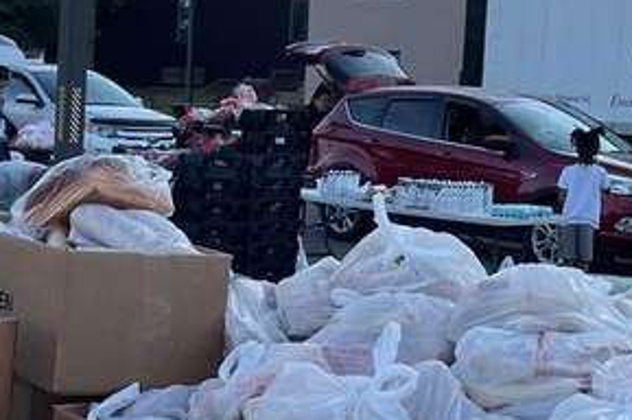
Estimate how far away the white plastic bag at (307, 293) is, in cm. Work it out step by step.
Endpoints: (309, 266), (308, 337)
Real span ≈ 21.6 cm
Span in pixels = √((309 - 308)² + (337 - 266)²) = 71 px
Focal length ≈ 1120 px
Depth = focal length × real span / span in pixels = 1120 × 21.6 / 71 = 340.7 cm
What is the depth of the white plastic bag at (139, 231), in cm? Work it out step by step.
Endpoints: (68, 236), (194, 247)
Real span ≈ 37.1 cm
Span in pixels = √((194 - 68)² + (247 - 236)²) = 126 px
Depth = focal length × real span / span in pixels = 1120 × 37.1 / 126 = 329.8 cm
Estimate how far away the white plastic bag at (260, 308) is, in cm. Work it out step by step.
Endpoints: (233, 273), (233, 349)
Real span ≈ 22.4 cm
Span in pixels = 349 - 273 = 76 px
Depth = focal length × real span / span in pixels = 1120 × 22.4 / 76 = 330.1 cm
